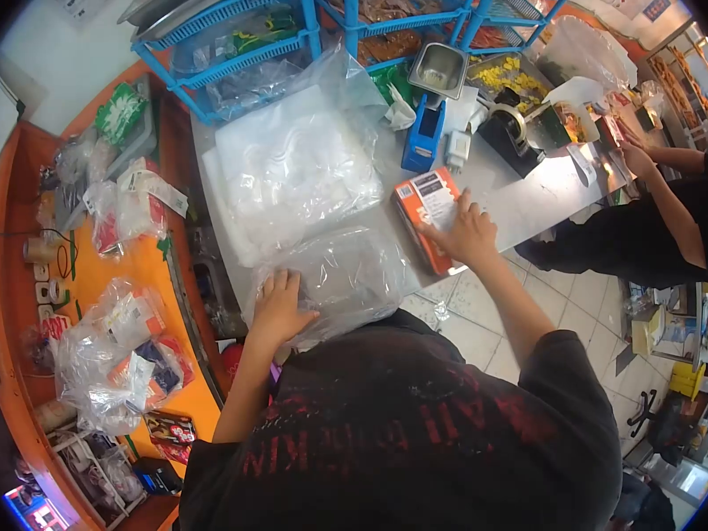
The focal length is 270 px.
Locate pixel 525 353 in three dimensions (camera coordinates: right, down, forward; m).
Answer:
(0.240, 0.122, 0.312)

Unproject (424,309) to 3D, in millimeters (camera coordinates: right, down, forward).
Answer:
(344, 217, 1296)

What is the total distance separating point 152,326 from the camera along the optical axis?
46.6cm

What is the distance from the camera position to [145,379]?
0.38 metres

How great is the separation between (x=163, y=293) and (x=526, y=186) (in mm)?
867

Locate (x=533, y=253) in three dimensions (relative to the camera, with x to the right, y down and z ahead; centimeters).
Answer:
(95.7, -6.4, 122.2)

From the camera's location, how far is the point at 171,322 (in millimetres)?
507

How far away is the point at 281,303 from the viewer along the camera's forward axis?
412 millimetres

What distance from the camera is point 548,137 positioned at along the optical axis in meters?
0.52

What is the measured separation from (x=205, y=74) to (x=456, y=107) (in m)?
0.54

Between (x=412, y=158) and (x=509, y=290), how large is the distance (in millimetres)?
290

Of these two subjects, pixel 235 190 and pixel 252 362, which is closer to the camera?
pixel 252 362

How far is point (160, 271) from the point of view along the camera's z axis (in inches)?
19.88

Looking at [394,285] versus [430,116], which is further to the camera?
[430,116]

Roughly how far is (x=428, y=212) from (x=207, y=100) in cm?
52.9

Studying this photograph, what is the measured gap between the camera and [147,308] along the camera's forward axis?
462 mm

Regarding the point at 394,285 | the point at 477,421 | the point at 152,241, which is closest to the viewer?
the point at 477,421

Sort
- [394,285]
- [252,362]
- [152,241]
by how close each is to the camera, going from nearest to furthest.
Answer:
[252,362] → [394,285] → [152,241]

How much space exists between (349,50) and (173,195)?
19.80 inches

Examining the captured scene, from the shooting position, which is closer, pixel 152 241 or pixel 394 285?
pixel 394 285

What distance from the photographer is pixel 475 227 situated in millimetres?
400

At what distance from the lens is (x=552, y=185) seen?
0.51 m

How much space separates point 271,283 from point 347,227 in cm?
16.2
